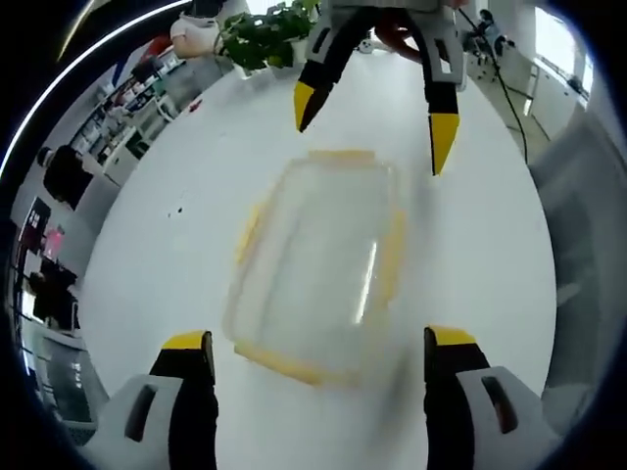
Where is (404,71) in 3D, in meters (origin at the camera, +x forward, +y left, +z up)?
(0.391, -0.226, 0.437)

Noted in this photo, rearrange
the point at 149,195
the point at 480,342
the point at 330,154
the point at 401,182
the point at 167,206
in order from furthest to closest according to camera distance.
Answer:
the point at 149,195 > the point at 167,206 > the point at 330,154 > the point at 401,182 > the point at 480,342

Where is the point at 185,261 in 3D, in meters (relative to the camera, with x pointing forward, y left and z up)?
(0.258, 0.195, -0.038)

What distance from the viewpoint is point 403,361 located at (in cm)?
14.9

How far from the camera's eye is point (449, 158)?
0.235 metres

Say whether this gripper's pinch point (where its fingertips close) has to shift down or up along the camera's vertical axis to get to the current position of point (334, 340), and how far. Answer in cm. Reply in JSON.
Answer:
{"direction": "down", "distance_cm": 4.5}

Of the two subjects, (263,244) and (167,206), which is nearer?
(263,244)

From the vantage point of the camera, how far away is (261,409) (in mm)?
150

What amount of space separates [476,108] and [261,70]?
2.508 ft

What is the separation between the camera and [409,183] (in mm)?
231

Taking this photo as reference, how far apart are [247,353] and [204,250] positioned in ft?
0.503

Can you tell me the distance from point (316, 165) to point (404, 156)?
122 millimetres

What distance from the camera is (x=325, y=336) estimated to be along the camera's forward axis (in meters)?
0.176

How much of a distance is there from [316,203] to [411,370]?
0.683 ft

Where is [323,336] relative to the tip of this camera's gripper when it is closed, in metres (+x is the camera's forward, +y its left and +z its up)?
(0.052, -0.007, -0.043)

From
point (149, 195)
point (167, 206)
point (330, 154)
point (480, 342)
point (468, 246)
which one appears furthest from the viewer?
point (149, 195)

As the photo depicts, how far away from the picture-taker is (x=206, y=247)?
0.259 m

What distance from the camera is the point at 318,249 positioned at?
0.720ft

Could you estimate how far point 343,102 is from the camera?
0.350 meters

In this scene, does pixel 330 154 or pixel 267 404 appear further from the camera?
pixel 330 154

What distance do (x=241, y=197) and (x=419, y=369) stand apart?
30.4 centimetres

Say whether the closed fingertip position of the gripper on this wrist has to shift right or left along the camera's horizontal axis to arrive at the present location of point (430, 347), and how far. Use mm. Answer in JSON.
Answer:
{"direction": "right", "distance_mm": 56}

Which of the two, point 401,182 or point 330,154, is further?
point 330,154

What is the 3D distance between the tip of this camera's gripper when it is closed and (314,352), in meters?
0.074

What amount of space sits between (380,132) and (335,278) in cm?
23.1

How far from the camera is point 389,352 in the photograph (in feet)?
0.515

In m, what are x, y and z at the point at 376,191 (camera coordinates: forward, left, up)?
(0.236, -0.068, 0.052)
